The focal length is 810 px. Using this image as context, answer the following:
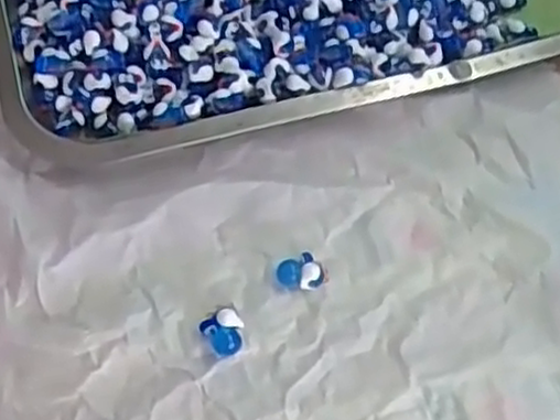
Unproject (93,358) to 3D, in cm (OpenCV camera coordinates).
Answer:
(-7.7, 6.1, 33.7)

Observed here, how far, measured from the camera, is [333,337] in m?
0.348

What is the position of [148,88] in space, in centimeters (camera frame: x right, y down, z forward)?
(-6.4, -5.9, 39.2)

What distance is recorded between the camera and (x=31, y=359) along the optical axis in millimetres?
337

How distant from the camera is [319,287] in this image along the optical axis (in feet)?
1.174

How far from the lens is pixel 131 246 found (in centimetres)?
36.1

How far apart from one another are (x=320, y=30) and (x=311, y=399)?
0.600 feet

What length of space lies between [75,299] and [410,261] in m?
0.149

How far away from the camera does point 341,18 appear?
0.409 meters

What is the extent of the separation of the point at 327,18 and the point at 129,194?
13.4 centimetres

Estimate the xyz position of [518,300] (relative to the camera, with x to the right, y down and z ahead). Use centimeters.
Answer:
(10.3, 3.9, 35.9)

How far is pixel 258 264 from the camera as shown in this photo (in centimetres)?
36.3

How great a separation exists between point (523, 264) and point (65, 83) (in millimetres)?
232

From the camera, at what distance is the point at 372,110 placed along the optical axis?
404 mm

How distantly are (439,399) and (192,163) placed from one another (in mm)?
154

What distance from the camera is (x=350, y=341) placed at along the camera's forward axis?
1.140ft

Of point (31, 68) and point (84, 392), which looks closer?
point (84, 392)

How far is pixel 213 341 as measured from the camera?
341 mm

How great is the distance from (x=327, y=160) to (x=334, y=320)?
81 mm

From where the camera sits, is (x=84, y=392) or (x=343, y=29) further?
(x=343, y=29)
